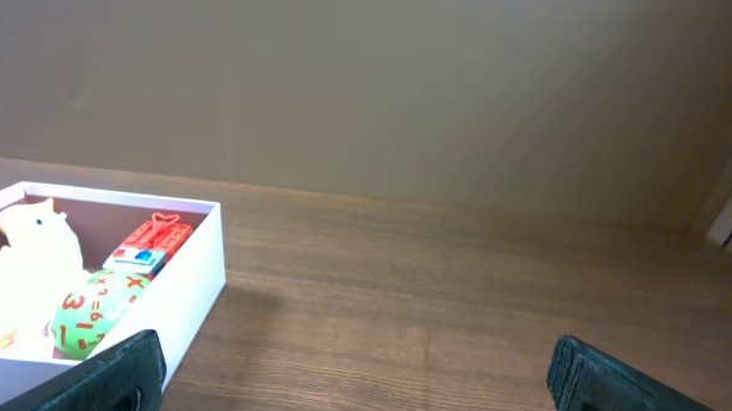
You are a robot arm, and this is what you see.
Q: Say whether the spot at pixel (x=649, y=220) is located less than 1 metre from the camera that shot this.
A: Yes
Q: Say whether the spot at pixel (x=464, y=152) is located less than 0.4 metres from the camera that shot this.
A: No
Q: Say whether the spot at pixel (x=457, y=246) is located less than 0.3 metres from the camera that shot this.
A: No
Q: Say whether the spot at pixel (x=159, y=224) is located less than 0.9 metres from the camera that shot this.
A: Yes
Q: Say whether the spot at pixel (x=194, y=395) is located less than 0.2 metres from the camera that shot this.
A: No
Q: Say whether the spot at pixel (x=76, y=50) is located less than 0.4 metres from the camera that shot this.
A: No
